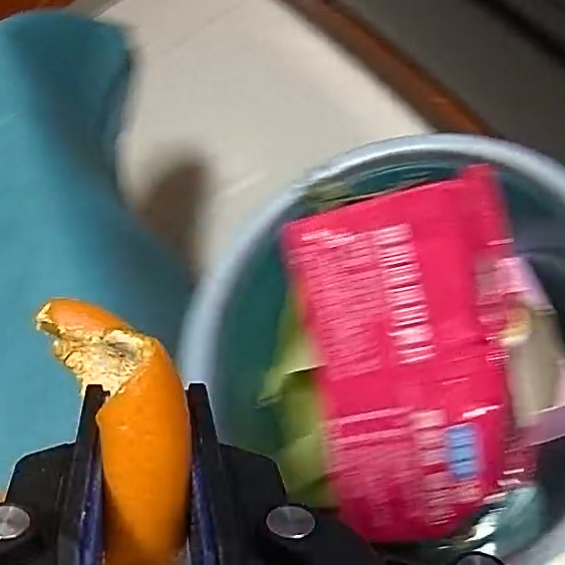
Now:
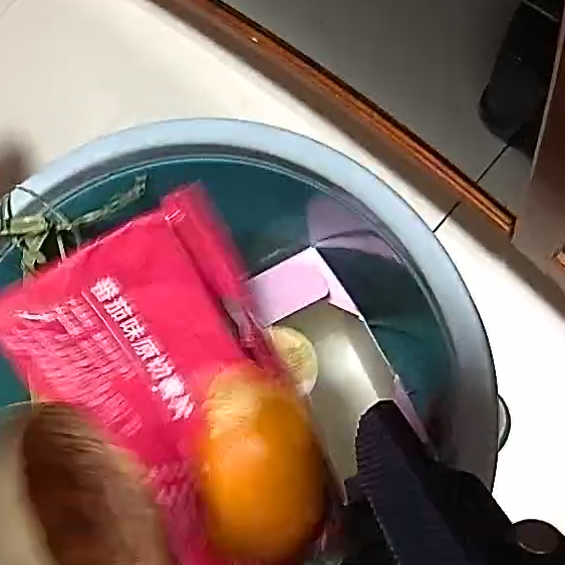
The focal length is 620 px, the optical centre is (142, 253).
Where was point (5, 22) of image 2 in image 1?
[196, 43]
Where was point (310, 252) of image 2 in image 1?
[510, 260]
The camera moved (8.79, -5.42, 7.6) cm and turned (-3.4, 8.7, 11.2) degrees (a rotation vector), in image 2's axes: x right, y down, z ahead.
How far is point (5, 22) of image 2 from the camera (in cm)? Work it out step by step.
Same point in image 1: (196, 43)
Lens distortion: too large to triangulate
Estimated depth: about 102.1 cm
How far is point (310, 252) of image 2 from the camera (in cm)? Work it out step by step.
Same point in image 1: (510, 260)
Lens distortion: too large to triangulate
Estimated depth: about 28.3 cm
